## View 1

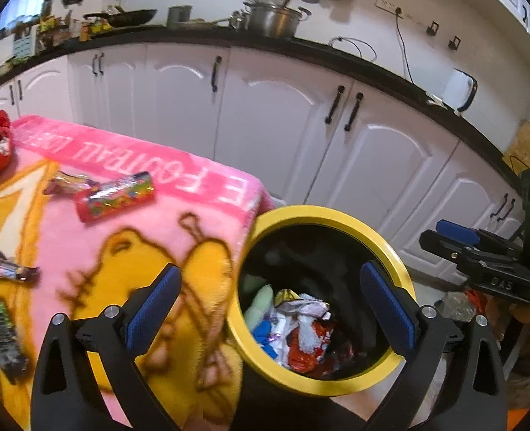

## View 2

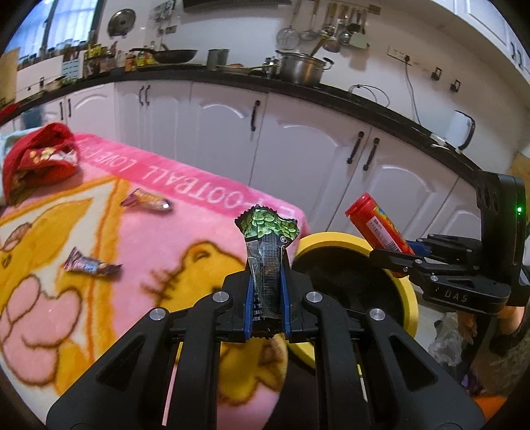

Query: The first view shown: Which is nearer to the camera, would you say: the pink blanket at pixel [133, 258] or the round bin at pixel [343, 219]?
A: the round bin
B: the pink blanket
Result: B
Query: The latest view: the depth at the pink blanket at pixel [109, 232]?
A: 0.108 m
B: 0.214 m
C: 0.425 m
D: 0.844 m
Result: B
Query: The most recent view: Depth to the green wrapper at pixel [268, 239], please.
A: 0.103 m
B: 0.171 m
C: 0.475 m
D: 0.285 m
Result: A
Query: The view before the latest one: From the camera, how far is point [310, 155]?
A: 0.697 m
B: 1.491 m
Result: A
